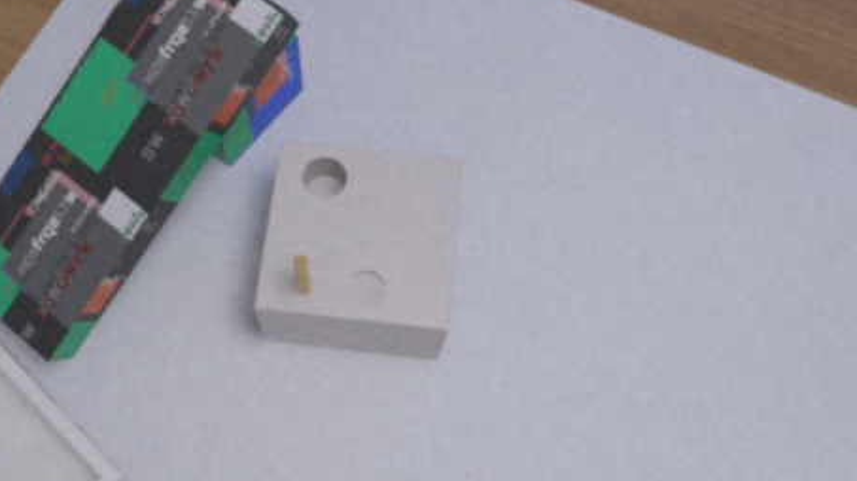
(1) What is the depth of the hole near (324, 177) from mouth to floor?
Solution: about 0.02 metres
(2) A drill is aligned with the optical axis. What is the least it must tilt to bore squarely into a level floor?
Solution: about 21 deg
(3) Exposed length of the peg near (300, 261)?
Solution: about 0.03 metres
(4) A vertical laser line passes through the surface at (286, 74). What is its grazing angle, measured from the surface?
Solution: about 0 deg
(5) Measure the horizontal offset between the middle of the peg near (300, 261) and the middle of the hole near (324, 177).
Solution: about 0.05 metres
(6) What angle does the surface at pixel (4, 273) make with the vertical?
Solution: about 67 deg
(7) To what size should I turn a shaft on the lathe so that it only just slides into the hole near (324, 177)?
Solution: about 0.02 metres
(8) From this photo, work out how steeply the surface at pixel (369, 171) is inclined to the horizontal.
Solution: about 0 deg
